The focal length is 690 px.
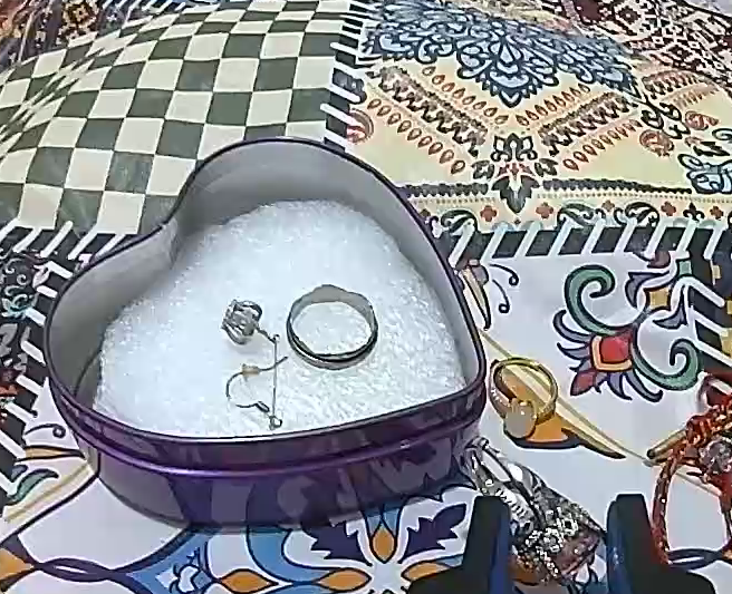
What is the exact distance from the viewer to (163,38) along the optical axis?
252mm

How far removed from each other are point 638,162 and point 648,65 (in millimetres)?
77

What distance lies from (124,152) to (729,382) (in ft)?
0.686

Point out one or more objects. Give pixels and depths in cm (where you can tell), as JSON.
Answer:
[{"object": "silver patterned ring", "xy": [545, 525]}, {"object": "purple heart-shaped tin", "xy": [294, 478], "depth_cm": 13.9}, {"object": "silver band ring", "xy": [330, 332]}, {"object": "gold ring", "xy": [525, 389]}]

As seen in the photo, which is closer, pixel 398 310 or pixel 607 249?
pixel 398 310

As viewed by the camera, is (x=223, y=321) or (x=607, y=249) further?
(x=607, y=249)

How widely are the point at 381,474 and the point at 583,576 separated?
0.168 ft

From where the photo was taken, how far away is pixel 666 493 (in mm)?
156

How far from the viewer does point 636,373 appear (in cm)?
18.6

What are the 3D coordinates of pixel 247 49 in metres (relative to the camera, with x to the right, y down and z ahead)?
(-0.049, -0.091, 0.244)

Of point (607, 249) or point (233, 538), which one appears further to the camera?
point (607, 249)

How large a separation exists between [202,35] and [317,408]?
170 mm

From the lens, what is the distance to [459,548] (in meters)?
0.144

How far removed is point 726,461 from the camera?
163mm

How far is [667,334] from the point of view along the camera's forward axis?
18.9cm

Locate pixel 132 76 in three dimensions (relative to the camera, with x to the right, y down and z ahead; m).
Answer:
(-0.092, -0.081, 0.239)

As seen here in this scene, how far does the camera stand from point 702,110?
25.4cm

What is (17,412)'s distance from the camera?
0.170m
